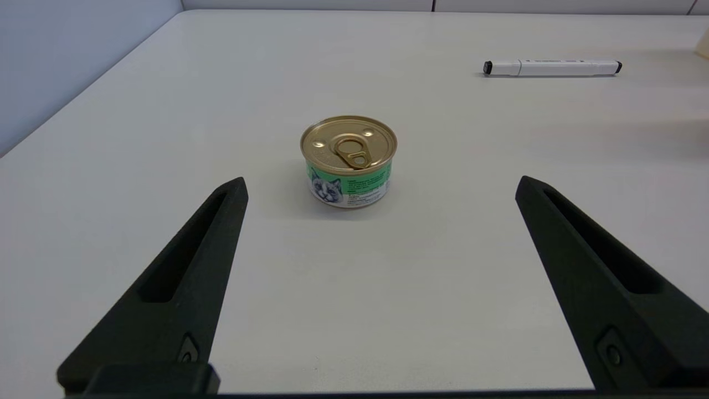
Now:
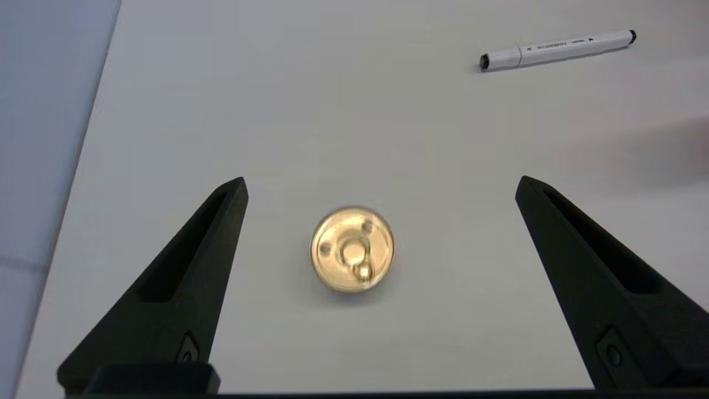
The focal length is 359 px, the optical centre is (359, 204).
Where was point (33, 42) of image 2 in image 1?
out of view
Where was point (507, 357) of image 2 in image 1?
[526, 279]
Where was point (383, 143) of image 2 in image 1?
[388, 107]
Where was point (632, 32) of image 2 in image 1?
[619, 62]
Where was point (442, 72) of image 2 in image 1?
[448, 73]
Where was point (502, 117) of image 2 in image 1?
[505, 102]
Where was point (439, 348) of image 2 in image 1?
[439, 263]
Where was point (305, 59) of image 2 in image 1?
[324, 56]
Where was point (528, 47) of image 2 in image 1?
[527, 60]
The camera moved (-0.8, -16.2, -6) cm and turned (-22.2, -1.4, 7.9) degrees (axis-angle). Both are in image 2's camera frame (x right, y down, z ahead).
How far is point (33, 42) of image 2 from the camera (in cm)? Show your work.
Match in image 1: out of view, so can't triangulate
Depth by eye ≈ 34.1 cm
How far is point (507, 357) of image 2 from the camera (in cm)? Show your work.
Match in image 1: (526, 279)
Lens distortion: small
Without the rotation = (526, 279) rotated by (22.2, 1.4, -7.9) degrees = (537, 114)
Disparity in y = 114 - 357 = -243 px
Pixels from centre = 114 - 204 = -90 px
Depth = (focal length · move down - pixels from centre · move ahead) / disparity = (359 · (-16.2) - (-90) · (-6)) / (-243) = (-5815.8 - 540) / (-243) = -6355.8 / (-243) = 26.2 cm
